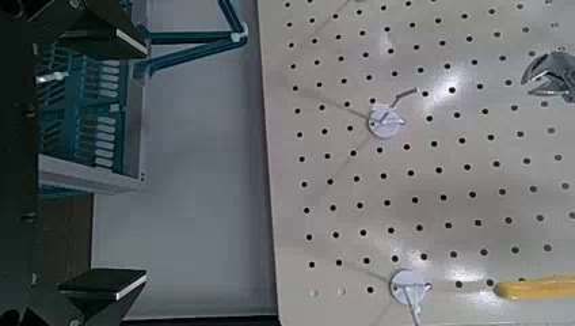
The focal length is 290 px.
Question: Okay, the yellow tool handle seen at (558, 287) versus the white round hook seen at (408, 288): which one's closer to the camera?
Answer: yellow tool handle

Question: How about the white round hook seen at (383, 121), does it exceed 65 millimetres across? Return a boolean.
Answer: false

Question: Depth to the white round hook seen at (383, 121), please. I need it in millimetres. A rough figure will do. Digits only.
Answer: 325

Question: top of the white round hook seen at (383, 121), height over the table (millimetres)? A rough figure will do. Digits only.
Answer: 61

